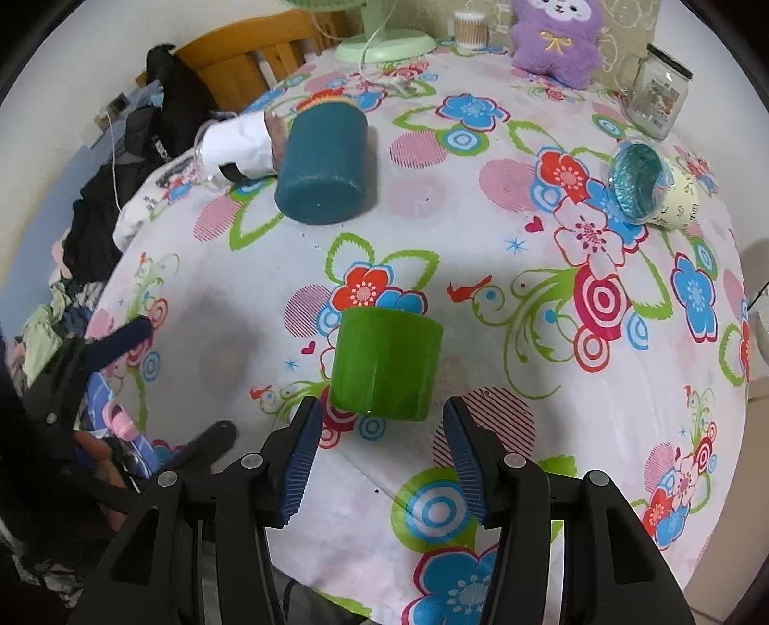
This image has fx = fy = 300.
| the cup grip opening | 0.044 meters. |
